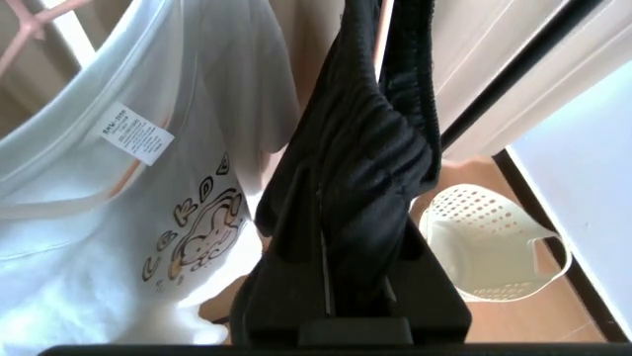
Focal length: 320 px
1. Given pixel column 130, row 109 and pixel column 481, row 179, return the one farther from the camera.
pixel column 481, row 179
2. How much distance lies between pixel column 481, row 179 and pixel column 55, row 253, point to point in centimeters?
166.4 cm
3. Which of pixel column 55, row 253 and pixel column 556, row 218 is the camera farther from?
pixel column 556, row 218
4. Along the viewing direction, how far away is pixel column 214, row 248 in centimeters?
52.6 cm
